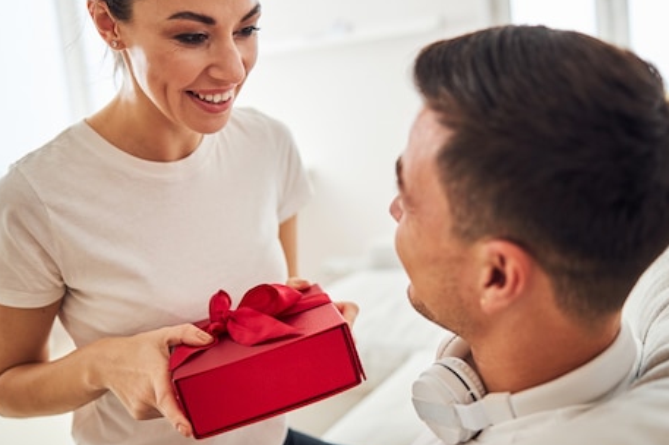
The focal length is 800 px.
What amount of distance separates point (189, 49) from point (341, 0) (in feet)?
12.6

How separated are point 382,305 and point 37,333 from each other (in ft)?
5.94

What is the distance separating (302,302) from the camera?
4.09 feet

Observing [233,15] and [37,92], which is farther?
[37,92]

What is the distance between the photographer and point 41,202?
1.27 metres

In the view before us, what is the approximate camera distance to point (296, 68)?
5245 mm

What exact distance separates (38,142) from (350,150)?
80.8 inches

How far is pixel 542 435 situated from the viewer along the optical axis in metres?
0.81

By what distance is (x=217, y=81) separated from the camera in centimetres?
130

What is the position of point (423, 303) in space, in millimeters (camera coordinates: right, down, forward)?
(112, 102, 1003)

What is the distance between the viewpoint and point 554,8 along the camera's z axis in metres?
4.50

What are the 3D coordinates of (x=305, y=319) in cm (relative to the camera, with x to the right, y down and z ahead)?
(-4, 14, 118)

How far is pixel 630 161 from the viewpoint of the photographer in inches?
31.4

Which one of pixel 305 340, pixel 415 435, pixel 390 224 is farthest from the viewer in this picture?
pixel 390 224

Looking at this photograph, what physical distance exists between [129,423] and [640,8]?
12.4 feet

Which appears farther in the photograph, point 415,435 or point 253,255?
point 415,435

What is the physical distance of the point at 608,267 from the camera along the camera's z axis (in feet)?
2.77

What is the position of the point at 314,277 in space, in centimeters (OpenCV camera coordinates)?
(-14, 37, 539)

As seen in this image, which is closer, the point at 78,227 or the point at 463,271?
the point at 463,271

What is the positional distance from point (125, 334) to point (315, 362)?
379 millimetres

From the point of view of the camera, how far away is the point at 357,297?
317 cm

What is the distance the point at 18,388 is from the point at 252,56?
2.17 ft

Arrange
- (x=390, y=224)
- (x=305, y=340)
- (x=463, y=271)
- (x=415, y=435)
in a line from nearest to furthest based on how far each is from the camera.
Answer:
(x=463, y=271) < (x=305, y=340) < (x=415, y=435) < (x=390, y=224)
